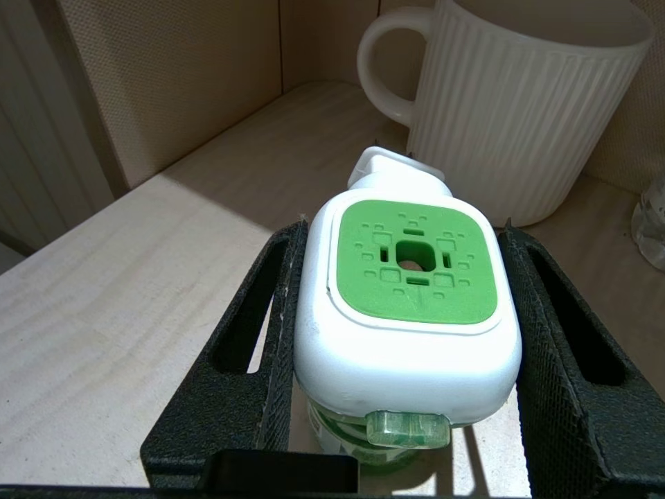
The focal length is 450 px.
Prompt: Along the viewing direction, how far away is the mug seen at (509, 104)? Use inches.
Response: 6.4 in

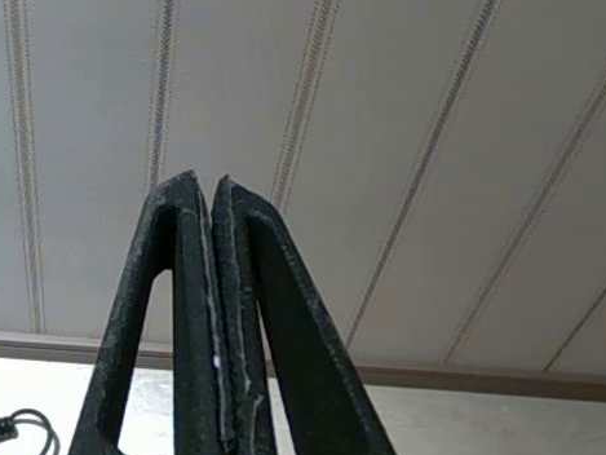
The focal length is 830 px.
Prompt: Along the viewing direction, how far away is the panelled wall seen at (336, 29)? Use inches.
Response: 21.6 in

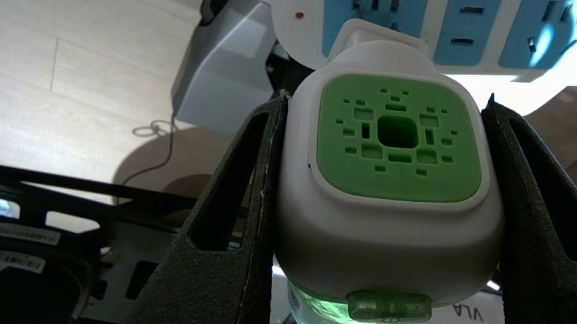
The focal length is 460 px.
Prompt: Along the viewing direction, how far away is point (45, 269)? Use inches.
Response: 13.7 in

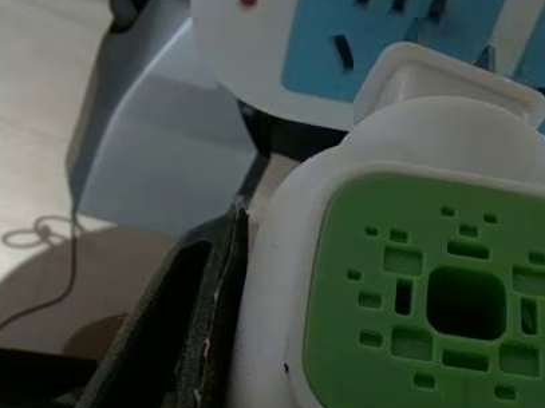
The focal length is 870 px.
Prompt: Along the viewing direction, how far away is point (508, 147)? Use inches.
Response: 4.2 in

